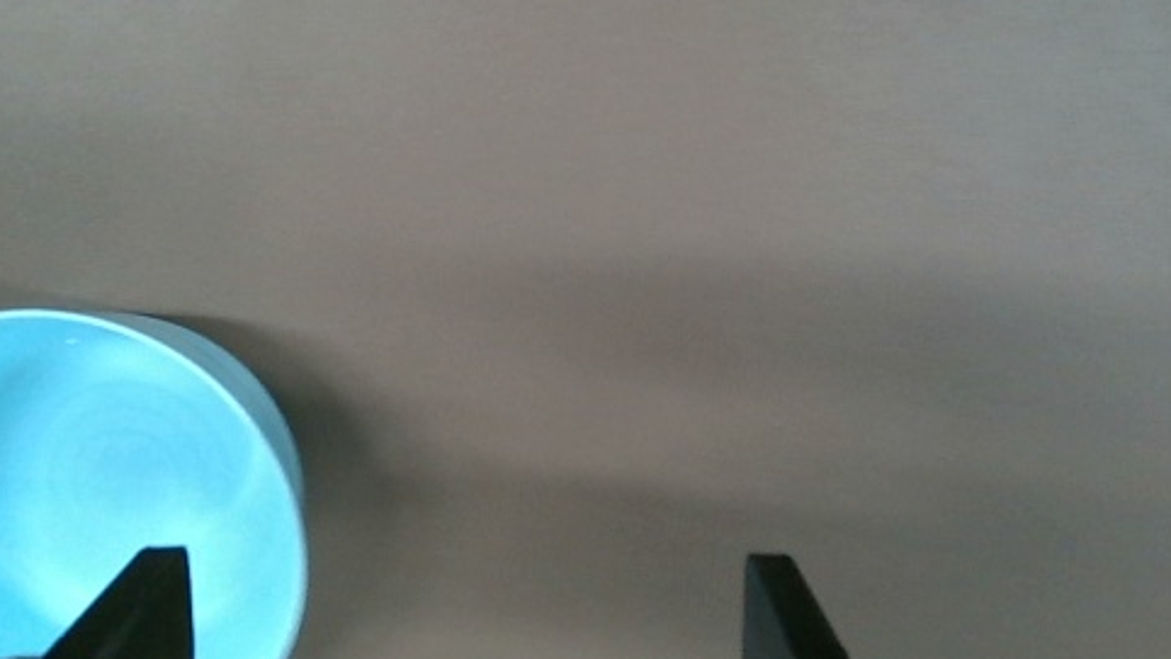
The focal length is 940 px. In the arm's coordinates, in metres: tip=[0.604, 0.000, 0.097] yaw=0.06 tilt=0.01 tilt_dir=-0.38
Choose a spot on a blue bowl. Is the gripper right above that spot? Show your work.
Blue bowl: pixel (35, 533)
Where the gripper would land: (493, 404)
Error right in the image ≈ -0.129 m
Error up in the image ≈ -0.035 m
Image right, in the arm's axes = (cos(yaw), sin(yaw)) = (cos(0.06), sin(0.06)) = (0.998, 0.060)
Image up, in the arm's axes = (-sin(yaw), cos(yaw)) = (-0.060, 0.998)
Move = error right * image right + error up * image up = -0.129 * (0.998, 0.060) + (-0.035) * (-0.060, 0.998) = (-0.127, -0.043) m
Goal = tip + move = (0.604, 0.000) + (-0.127, -0.043) = (0.477, -0.043) m
Length of the move = sqrt((-0.127)^2 + (-0.043)^2) = 0.134 m
Lined up (within 0.02 m)? 0.134 >= 0.02, so no
